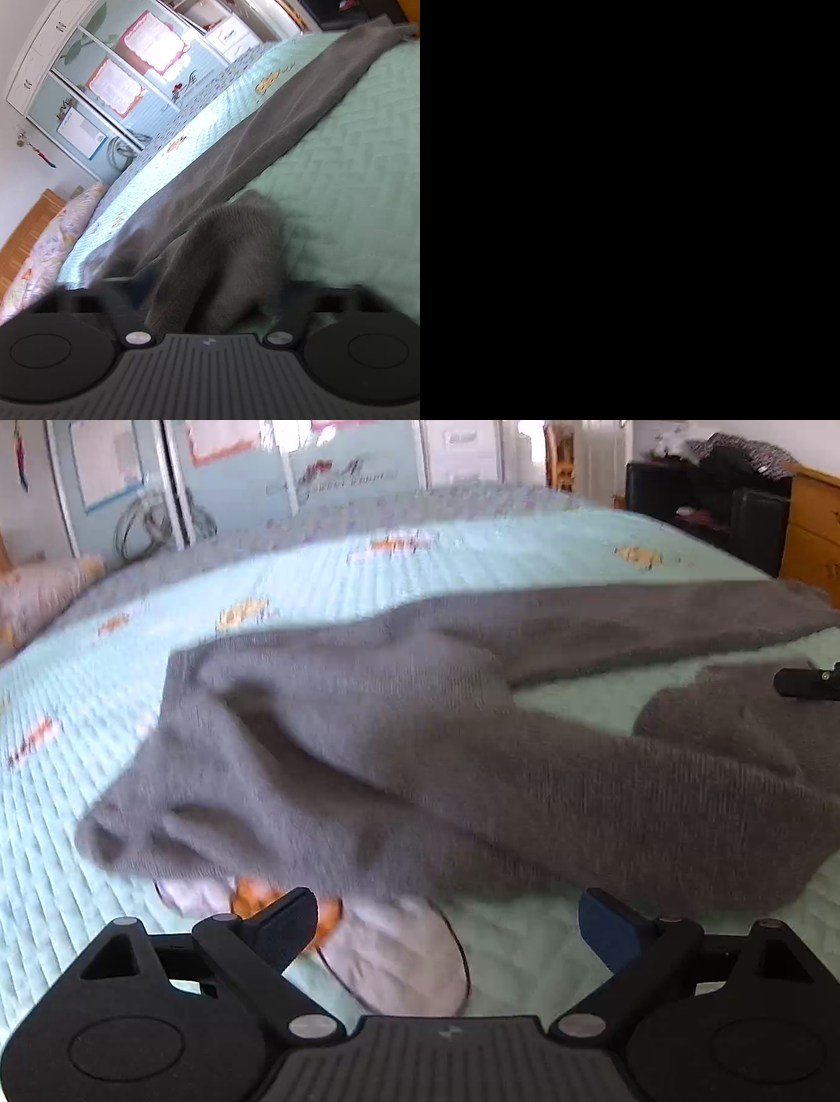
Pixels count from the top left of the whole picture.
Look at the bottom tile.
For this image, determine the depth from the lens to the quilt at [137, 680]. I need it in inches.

The camera is 18.8 inches from the quilt at [137, 680].

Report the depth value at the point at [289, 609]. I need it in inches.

Its depth is about 21.6 inches.

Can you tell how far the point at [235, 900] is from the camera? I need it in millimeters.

Approximately 223 millimeters.

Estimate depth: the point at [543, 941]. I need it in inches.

About 7.3 inches from the camera.

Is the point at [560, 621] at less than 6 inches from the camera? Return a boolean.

False

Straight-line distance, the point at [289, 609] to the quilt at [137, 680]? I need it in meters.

Around 0.213 meters, point to point.

